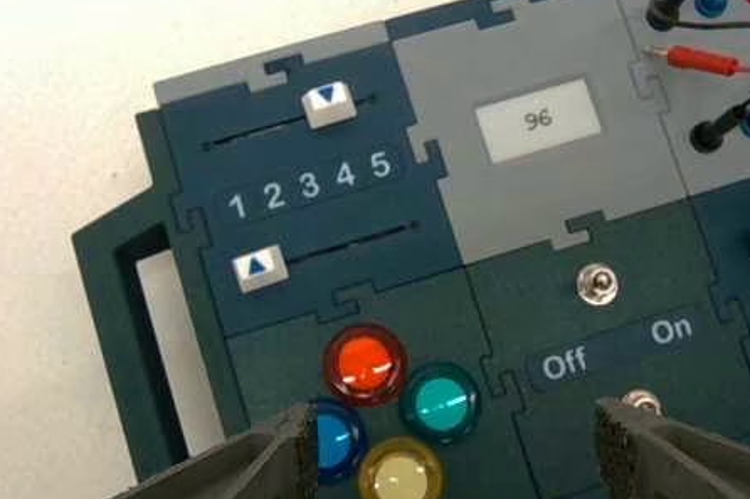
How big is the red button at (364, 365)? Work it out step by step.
Physical size: about 3.1 cm
Opposite edges: (323, 365), (404, 365)
Size in the image = 404 - 323 = 81 px
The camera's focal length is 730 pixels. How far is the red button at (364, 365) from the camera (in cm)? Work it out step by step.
Depth = focal length * physical size / size in the image = 730 * 3.1 / 81 = 27.9 cm
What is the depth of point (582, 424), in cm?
29.1
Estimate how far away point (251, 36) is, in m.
0.394
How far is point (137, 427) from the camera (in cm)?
28.2
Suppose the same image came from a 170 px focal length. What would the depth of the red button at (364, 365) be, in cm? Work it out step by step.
Depth = focal length * physical size / size in the image = 170 * 3.1 / 81 = 6.5 cm
